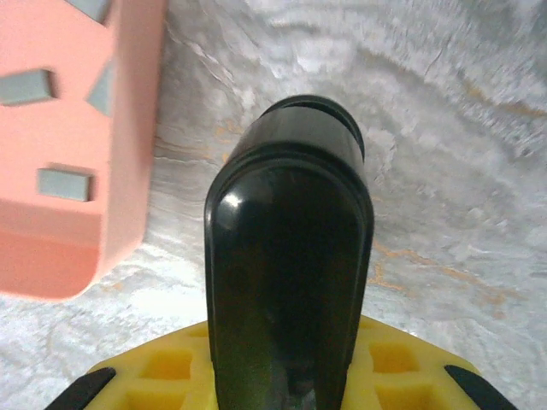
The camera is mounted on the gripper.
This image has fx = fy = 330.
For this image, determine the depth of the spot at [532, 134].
13.4 cm

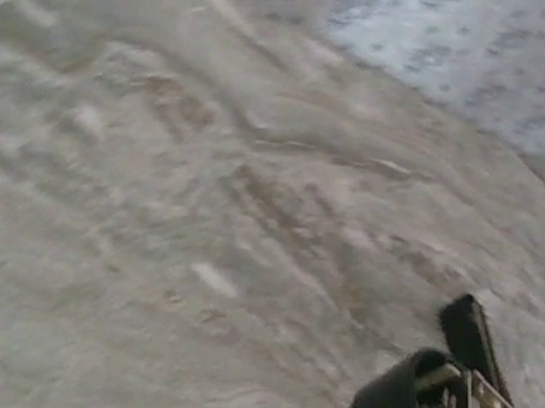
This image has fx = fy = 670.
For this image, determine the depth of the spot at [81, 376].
30.6 cm

